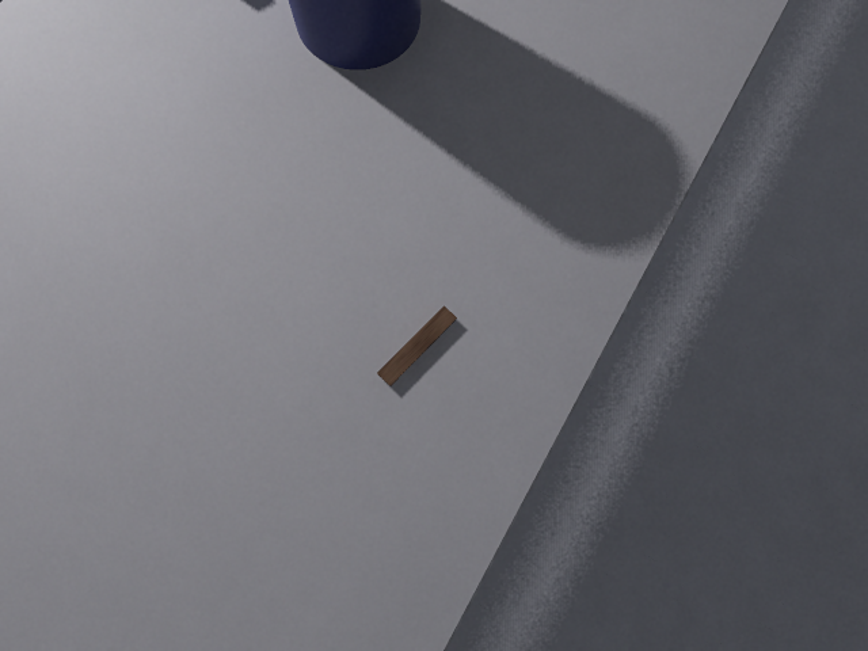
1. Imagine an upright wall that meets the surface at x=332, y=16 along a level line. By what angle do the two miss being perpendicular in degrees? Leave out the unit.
89
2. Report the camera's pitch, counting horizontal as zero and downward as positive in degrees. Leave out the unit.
76
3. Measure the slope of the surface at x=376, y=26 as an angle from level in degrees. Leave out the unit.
89
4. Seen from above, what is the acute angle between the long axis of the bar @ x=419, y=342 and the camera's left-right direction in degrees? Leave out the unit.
46
